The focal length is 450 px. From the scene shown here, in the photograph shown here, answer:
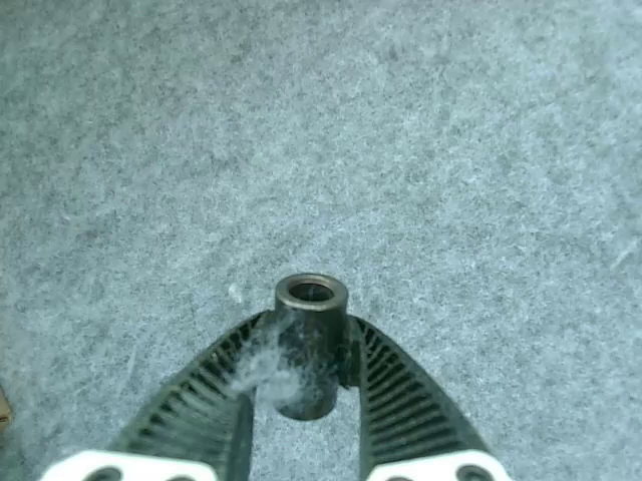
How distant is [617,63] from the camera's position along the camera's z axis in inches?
7.67

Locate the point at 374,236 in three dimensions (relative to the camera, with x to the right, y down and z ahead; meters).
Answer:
(0.018, -0.002, 0.194)

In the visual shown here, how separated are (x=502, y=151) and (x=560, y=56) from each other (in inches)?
2.03

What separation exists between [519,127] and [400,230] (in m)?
0.068

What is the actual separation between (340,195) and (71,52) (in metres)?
0.170

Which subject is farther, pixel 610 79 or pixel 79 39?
pixel 79 39

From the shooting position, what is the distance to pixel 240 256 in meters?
0.201

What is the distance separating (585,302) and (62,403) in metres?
0.223

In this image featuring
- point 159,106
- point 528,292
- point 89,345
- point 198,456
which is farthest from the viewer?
point 159,106

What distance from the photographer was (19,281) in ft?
0.711

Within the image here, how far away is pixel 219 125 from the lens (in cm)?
21.8

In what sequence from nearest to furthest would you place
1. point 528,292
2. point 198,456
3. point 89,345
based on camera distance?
1. point 198,456
2. point 528,292
3. point 89,345

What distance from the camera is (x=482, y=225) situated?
18.8cm

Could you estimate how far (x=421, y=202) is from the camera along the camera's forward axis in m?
0.194

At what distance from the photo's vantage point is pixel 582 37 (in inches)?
7.88

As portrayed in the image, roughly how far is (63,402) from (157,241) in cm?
8.1

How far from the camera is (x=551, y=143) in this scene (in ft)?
0.627

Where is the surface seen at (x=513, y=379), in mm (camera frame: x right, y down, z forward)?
(69, 53, 173)

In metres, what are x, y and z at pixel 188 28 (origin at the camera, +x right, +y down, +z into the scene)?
(-0.075, -0.109, 0.234)

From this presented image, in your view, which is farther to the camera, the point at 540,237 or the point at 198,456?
the point at 540,237

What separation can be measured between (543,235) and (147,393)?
17.7 cm

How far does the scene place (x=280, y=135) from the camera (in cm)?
21.2
